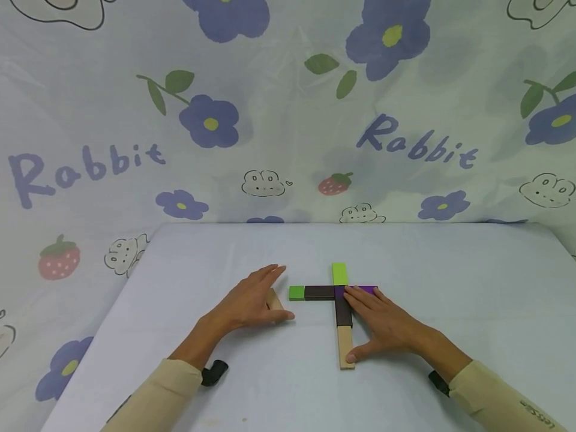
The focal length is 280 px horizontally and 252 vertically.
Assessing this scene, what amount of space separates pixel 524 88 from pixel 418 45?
8.03 inches

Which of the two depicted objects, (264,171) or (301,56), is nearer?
(301,56)

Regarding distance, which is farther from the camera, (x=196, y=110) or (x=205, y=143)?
(x=205, y=143)

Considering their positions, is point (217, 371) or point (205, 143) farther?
point (205, 143)

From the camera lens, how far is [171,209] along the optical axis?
722 millimetres

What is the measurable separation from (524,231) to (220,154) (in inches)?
29.80

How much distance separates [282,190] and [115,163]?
31.3cm

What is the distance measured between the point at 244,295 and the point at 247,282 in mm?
47

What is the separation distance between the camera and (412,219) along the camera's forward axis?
68.9 cm

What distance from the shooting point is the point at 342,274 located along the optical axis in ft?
1.929

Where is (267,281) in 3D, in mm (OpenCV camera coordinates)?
(-36, 136, 533)

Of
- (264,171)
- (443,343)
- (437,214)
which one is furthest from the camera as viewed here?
(437,214)

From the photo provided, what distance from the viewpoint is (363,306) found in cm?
49.8

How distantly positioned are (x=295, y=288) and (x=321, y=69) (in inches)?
17.27

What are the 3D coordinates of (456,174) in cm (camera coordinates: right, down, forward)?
(35.8, -9.8, 56.1)

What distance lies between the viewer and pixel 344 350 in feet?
1.565

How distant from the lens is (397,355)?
435 millimetres

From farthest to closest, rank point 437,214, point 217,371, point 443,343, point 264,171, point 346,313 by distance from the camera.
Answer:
1. point 437,214
2. point 264,171
3. point 346,313
4. point 217,371
5. point 443,343

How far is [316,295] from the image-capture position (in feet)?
1.839

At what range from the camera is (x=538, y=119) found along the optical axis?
45.1cm

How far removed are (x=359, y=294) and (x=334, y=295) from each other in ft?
0.172

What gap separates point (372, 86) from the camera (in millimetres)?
420

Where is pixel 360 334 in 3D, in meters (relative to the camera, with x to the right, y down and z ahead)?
(0.134, 0.242, 0.505)
